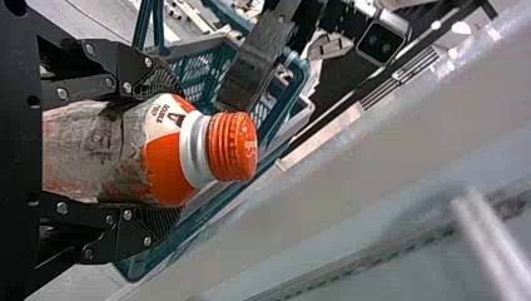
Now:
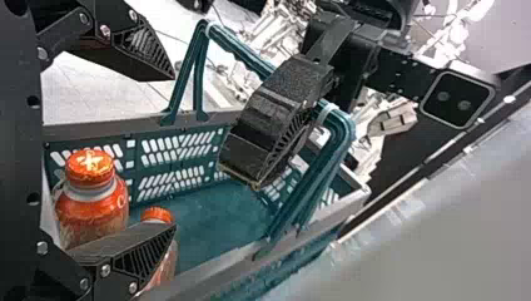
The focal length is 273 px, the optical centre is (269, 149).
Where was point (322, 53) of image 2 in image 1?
[286, 8]
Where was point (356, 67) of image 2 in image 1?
[310, 17]
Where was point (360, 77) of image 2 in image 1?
[314, 26]
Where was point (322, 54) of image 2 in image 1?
[286, 9]
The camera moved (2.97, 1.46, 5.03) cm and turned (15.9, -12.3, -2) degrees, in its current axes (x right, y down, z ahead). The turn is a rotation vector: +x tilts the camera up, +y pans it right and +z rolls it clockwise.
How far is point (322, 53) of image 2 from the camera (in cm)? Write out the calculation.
Same point in image 1: (286, 8)
Lens distortion: small
Without the rotation = (286, 8) rotated by (-15.9, 12.3, 2) degrees = (346, 92)
Disparity in y = 92 − 53 = 39 px
Pixels from centre = 92 − 149 = -57 px
Depth = (focal length × move down − pixels from centre × move ahead) ÷ disparity = (273 × 1.46 − (-57) × 5.03) ÷ 39 = (398.58 − (-286.71)) ÷ 39 = 685.29 ÷ 39 = 17.6 cm
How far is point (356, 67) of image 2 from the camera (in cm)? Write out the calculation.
Same point in image 1: (310, 17)
Lens distortion: small
Without the rotation = (310, 17) rotated by (-15.9, 12.3, 2) degrees = (370, 99)
Disparity in y = 99 − 67 = 32 px
Pixels from centre = 99 − 149 = -50 px
Depth = (focal length × move down − pixels from centre × move ahead) ÷ disparity = (273 × 1.46 − (-50) × 5.03) ÷ 32 = (398.58 − (-251.5)) ÷ 32 = 650.08 ÷ 32 = 20.3 cm
